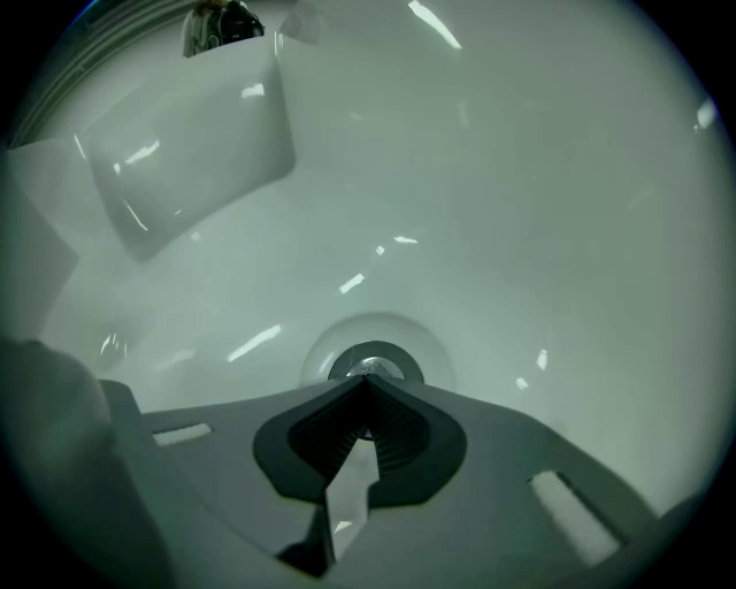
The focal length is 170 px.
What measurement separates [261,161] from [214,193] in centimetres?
14.5

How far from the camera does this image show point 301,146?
33.0 centimetres

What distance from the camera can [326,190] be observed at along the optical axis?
332 mm

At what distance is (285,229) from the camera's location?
351mm

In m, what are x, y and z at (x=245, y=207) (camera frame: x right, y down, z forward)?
(-0.292, -0.215, 0.351)

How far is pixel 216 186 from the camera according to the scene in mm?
316

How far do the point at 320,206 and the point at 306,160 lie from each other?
13.3 cm

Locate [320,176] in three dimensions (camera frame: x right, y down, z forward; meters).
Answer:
(-0.098, -0.260, 0.331)

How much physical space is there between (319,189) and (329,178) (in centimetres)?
3.1

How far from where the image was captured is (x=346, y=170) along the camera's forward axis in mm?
318

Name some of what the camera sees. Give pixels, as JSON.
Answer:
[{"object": "stopper", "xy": [374, 360]}]

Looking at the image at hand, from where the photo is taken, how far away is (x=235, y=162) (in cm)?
31.4

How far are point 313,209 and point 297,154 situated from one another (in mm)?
169

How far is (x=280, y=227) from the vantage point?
0.351m

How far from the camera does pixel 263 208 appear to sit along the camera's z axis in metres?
0.353
